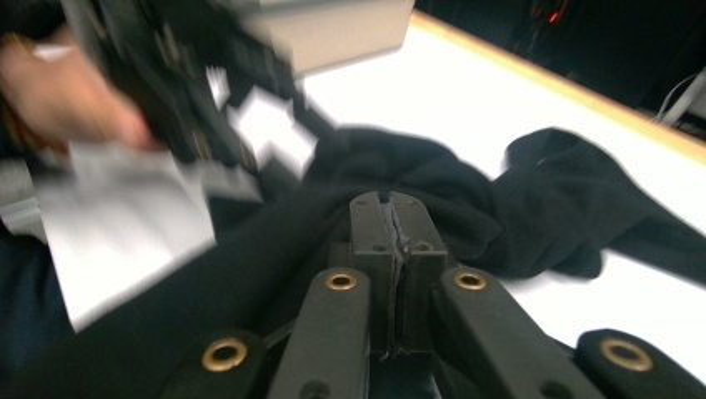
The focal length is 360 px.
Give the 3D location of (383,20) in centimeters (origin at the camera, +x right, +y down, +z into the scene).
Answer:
(3.8, -21.7, 43.8)

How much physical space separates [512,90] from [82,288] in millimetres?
456

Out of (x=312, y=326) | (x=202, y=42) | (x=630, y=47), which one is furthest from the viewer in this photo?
(x=630, y=47)

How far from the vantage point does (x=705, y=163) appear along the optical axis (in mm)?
392

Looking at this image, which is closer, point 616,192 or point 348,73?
point 616,192

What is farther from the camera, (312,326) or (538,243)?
(538,243)

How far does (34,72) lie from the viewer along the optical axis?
0.190m

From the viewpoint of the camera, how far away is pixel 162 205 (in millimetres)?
262

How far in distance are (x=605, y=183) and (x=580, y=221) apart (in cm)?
4.7

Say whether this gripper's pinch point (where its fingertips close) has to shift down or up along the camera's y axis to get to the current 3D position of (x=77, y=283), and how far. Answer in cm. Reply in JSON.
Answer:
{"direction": "down", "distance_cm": 4.4}

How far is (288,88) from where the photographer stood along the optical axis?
0.768 feet

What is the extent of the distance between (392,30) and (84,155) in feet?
1.191

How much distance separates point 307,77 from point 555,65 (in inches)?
74.04

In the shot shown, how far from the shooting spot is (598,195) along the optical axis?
266 mm

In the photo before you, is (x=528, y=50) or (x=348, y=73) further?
(x=528, y=50)

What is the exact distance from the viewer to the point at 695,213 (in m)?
0.304

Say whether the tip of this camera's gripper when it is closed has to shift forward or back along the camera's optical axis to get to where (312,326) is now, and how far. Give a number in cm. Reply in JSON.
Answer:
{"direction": "back", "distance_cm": 5.4}

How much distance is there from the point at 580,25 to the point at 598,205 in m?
1.875

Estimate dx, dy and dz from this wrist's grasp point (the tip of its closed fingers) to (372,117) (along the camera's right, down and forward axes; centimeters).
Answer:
(1.1, -9.0, 25.4)

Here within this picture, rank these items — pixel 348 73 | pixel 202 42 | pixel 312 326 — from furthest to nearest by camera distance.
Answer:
pixel 348 73
pixel 202 42
pixel 312 326

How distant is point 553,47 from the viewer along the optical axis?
1.826 m

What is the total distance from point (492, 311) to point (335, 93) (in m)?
0.361

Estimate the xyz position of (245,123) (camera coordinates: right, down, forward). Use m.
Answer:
(-0.100, -0.071, 0.340)

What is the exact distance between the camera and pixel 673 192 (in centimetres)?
32.2

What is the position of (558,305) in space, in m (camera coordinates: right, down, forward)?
(0.132, 0.068, 0.230)

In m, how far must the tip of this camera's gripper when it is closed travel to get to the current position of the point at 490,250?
0.148

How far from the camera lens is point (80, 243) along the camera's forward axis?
23.3 cm
